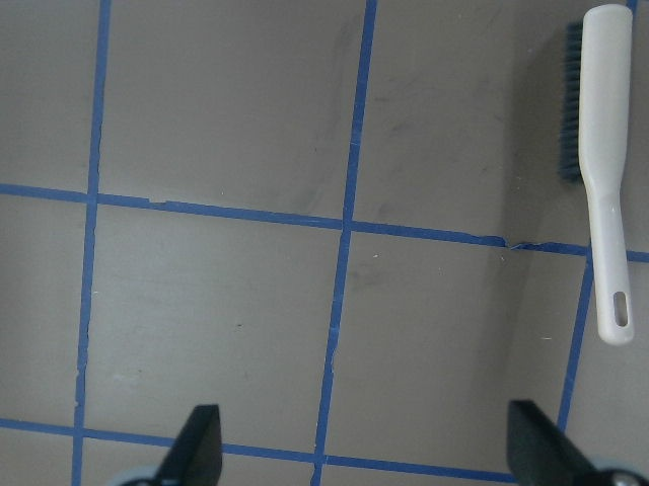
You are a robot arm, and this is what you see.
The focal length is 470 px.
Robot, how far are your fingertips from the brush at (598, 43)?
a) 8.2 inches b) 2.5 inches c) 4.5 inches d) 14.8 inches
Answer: d) 14.8 inches
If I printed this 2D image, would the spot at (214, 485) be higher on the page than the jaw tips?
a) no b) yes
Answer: a) no
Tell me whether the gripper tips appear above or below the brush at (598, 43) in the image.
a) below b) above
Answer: a) below
